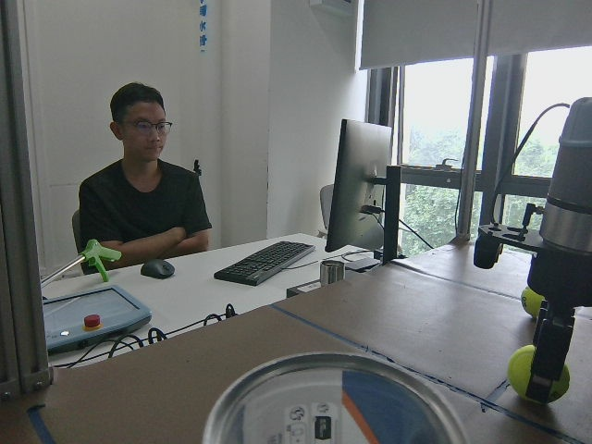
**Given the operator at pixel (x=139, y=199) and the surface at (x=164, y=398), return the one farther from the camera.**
The operator at pixel (x=139, y=199)

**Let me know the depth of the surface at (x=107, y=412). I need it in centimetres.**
47.8 cm

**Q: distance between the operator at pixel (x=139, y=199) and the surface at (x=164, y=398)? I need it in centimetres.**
119.6 cm

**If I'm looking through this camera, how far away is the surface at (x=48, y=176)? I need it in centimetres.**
229.3 cm

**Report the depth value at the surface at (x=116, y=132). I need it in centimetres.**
155.2 cm

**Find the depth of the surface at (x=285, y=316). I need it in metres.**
0.751 m

